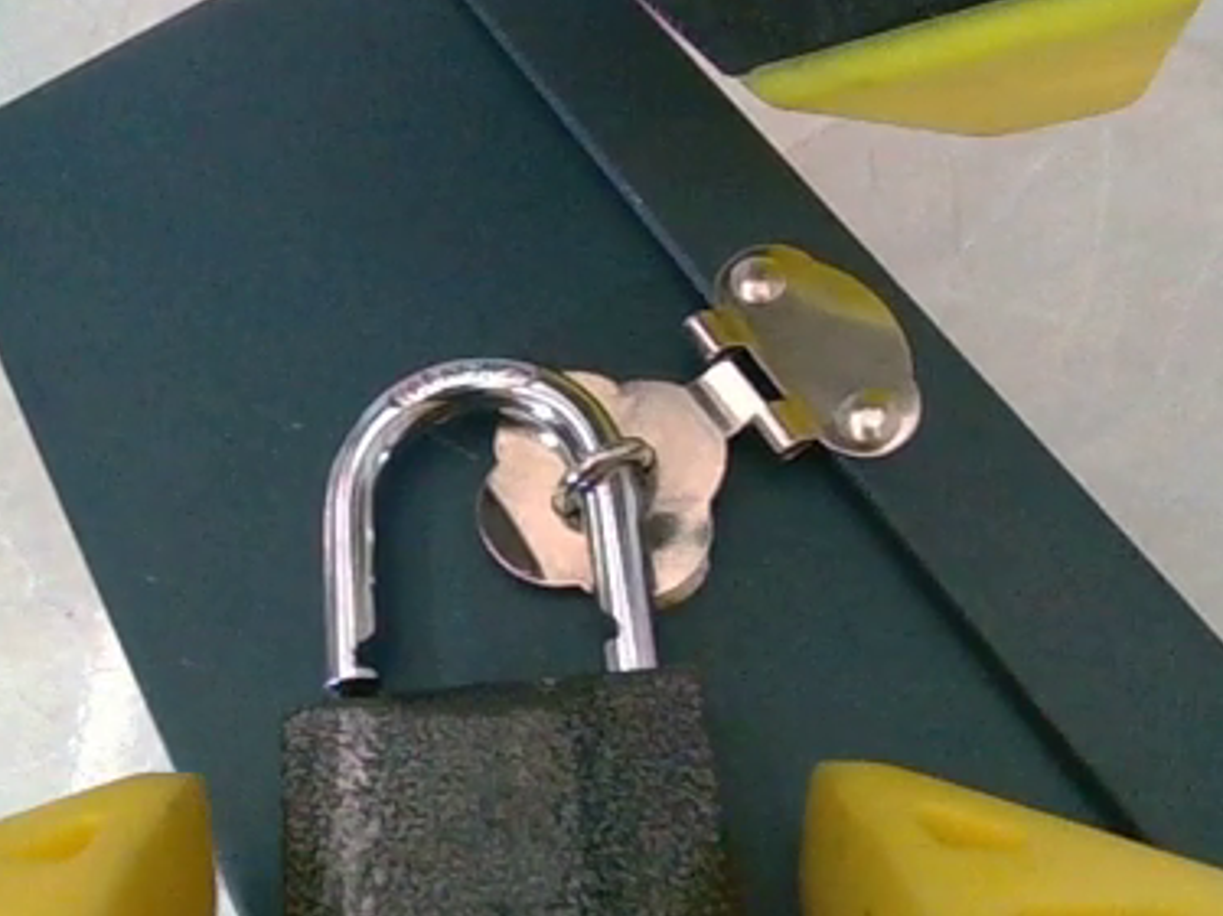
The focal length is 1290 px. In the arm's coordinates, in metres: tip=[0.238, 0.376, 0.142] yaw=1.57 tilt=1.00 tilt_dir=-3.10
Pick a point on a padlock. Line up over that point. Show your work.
Padlock: at (500, 862)
Spot straight below the gripper: (504, 842)
Gap right in the picture: about 0.000 m
Gap up in the picture: about -0.003 m
Picture right, in the arm's axes = (cos(yaw), sin(yaw)) = (cos(1.57), sin(1.57)) = (0.001, 1.000)
Picture up, in the arm's axes = (-sin(yaw), cos(yaw)) = (-1.000, 0.001)
Move = gap right * picture right + gap up * picture up = 0.000 * (0.001, 1.000) + (-0.003) * (-1.000, 0.001) = (0.003, 0.000) m
Target = tip + move = (0.238, 0.376) + (0.003, 0.000) = (0.241, 0.376) m
Length of the move = sqrt(0.003^2 + 0.000^2) = 0.003 m
Already lined up (within 0.02 m)? 0.003 < 0.02, so yes
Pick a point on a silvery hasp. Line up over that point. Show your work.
Silvery hasp: at (820, 350)
Spot straight below the gripper: (504, 842)
Gap right in the picture: about 0.028 m
Gap up in the picture: about 0.040 m
Picture right, in the arm's axes = (cos(yaw), sin(yaw)) = (cos(1.57), sin(1.57)) = (0.001, 1.000)
Picture up, in the arm's axes = (-sin(yaw), cos(yaw)) = (-1.000, 0.001)
Move = gap right * picture right + gap up * picture up = 0.028 * (0.001, 1.000) + 0.040 * (-1.000, 0.001) = (-0.040, 0.028) m
Target = tip + move = (0.238, 0.376) + (-0.040, 0.028) = (0.198, 0.404) m
Length of the move = sqrt((-0.040)^2 + 0.028^2) = 0.049 m
Already lined up (within 0.02 m)? 0.049 >= 0.02, so no
